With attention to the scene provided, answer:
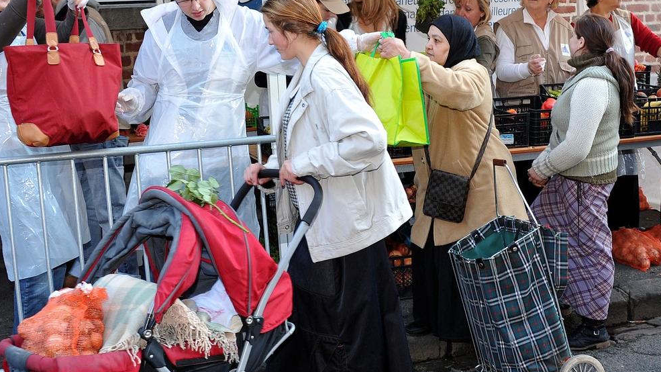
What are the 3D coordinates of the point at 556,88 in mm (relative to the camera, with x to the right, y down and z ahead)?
(1537, -659, 6257)

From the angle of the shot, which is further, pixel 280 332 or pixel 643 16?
pixel 643 16

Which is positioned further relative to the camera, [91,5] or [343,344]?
[91,5]

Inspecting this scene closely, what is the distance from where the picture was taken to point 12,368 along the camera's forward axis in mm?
3180

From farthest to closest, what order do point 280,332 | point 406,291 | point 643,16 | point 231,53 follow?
point 643,16
point 406,291
point 231,53
point 280,332

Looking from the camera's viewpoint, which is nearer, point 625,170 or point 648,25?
point 625,170

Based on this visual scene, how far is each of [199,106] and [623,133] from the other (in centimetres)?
301

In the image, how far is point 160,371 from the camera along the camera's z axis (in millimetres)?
3222

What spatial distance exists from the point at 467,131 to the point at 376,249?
90 cm

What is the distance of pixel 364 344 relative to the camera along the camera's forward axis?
13.2 feet

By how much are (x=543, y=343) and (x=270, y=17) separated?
74.7 inches

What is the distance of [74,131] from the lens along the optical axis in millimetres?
4033

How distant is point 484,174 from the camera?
4.61 meters

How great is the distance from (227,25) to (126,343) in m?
1.89

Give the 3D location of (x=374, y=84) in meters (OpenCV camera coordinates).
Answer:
(0.20, -0.46, 4.22)

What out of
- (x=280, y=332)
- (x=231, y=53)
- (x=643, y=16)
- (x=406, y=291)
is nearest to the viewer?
(x=280, y=332)

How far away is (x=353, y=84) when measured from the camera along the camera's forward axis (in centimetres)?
377

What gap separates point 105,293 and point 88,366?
0.34m

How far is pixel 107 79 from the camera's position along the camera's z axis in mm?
4125

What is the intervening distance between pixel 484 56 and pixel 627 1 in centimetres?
317

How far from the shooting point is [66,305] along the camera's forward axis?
10.5 feet

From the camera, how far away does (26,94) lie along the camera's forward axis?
3.96m

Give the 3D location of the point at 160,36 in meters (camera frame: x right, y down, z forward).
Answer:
(-0.82, -0.72, 4.51)
